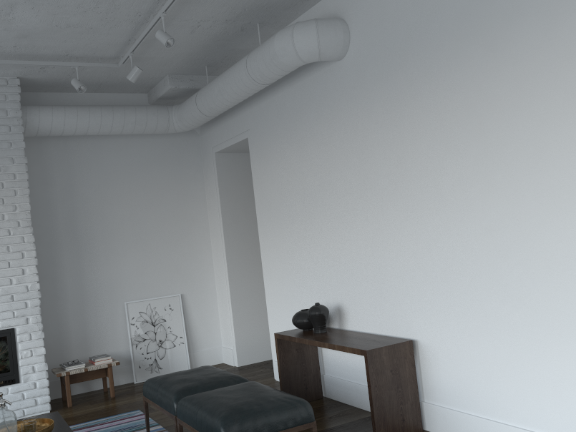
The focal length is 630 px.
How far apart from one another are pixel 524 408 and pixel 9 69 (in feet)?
17.0

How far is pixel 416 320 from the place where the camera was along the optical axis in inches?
168

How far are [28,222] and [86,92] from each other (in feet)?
5.61

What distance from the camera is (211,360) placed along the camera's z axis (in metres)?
7.47

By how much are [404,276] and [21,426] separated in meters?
2.55

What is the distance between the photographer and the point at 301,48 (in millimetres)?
4666

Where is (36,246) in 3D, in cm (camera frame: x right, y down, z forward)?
(-262, 32, 671)

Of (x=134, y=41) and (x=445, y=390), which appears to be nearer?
(x=445, y=390)

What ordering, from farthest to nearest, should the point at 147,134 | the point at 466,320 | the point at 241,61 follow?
the point at 147,134 > the point at 241,61 > the point at 466,320

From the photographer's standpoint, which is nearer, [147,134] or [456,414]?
[456,414]

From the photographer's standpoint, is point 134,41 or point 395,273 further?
point 134,41

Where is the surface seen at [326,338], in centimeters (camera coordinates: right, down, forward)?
(29, 91, 471)

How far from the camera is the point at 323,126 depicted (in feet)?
16.8

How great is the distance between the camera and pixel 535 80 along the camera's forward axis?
323 centimetres

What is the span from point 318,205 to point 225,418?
2224mm

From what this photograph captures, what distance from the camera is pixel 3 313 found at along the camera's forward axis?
5.98 metres

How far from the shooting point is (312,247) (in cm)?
545

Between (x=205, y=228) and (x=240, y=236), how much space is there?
50 cm

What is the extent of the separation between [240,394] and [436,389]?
1289mm

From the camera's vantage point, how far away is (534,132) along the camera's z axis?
327cm

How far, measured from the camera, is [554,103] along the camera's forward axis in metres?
3.14

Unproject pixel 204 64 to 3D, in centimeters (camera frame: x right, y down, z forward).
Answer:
(-85, -153, 644)

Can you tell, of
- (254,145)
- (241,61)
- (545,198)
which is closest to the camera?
(545,198)
